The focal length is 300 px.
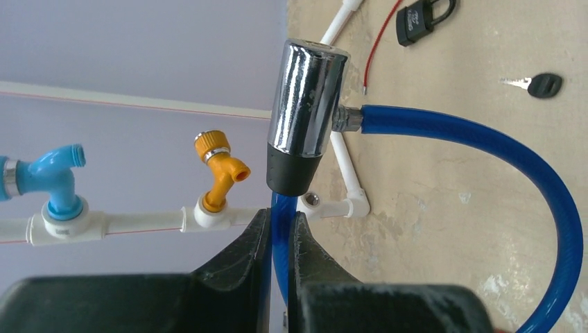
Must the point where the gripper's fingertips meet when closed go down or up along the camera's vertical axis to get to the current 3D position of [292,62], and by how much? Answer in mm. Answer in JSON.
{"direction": "up", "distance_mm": 60}

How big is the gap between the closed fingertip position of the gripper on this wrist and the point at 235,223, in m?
0.279

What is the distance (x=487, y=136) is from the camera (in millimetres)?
133

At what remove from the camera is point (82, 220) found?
0.991 feet

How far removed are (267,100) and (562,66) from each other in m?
0.673

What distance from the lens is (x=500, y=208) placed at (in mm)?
353

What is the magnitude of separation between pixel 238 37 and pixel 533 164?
829 millimetres

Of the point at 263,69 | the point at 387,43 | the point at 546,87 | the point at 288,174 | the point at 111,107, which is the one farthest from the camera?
the point at 263,69

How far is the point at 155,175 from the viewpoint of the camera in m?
0.698

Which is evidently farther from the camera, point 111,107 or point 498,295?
point 111,107

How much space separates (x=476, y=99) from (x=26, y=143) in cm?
78.7

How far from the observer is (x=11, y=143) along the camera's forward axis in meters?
0.565

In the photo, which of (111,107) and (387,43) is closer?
(387,43)

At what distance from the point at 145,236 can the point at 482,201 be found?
692 mm

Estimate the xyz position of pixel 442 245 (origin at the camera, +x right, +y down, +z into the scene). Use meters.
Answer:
(0.203, 0.108, 0.417)

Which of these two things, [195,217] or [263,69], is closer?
[195,217]

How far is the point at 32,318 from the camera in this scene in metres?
0.031

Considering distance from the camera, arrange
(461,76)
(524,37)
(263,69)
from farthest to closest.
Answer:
(263,69), (461,76), (524,37)

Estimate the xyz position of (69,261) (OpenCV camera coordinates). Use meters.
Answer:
(-0.488, 0.197, 0.627)

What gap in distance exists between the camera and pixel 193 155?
0.747 meters

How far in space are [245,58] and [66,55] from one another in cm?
40.6

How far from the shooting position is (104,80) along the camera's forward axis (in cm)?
65.5

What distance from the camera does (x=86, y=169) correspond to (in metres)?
0.625

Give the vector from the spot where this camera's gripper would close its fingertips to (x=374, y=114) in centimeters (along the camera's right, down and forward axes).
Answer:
(3.7, -4.5, -3.6)

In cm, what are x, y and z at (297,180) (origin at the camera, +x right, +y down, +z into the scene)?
(-0.1, 0.4, 11.9)

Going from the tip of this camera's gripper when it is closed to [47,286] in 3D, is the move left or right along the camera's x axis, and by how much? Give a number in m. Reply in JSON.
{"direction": "left", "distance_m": 0.020}

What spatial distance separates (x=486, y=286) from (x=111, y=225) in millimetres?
452
